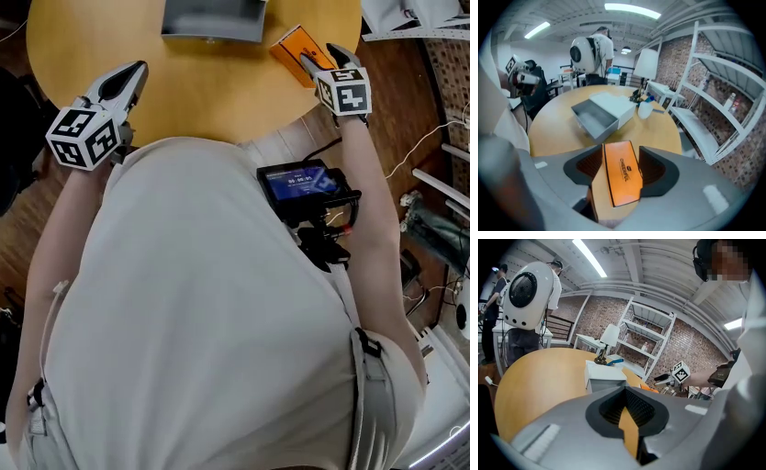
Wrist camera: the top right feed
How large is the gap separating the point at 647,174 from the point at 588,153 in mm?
98

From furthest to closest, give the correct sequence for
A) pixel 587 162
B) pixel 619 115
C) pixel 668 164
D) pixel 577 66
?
pixel 577 66 → pixel 619 115 → pixel 587 162 → pixel 668 164

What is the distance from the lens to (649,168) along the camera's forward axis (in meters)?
0.080

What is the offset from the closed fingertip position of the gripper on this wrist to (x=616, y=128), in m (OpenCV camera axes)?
(-0.021, 0.010, 0.185)

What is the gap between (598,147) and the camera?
4.09 inches

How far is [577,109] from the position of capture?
0.320 metres

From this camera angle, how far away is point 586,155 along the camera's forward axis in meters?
0.077

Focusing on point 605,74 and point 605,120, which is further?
point 605,74

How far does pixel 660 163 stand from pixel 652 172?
0.026 metres

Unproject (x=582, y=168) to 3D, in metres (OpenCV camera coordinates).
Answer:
(-0.050, 0.069, 0.066)

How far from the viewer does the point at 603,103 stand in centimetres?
31.6

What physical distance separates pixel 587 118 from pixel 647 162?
1.053 feet

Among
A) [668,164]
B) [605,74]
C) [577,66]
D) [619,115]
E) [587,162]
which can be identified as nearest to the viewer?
[668,164]

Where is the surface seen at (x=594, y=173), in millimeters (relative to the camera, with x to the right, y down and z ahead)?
(-49, 103, 90)

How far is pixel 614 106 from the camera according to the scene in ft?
1.011

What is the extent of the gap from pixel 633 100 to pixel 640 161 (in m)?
0.417

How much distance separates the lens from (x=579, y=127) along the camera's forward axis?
28.1 cm

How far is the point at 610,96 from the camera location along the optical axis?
369mm

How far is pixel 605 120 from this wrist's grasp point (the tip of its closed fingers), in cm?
22.8

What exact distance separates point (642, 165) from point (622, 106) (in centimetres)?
25.2

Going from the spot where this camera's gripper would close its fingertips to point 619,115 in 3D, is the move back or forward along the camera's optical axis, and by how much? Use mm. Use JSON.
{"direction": "forward", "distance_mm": 161}

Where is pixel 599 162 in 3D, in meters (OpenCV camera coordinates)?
(-0.042, 0.088, 0.107)

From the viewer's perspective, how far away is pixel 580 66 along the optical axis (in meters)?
0.581

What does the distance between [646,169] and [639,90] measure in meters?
0.479

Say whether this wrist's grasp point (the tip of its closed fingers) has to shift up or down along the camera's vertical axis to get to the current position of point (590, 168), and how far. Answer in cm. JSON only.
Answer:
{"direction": "down", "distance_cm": 2.9}

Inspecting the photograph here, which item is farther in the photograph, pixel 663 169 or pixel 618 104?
pixel 618 104

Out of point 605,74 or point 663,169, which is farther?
point 605,74
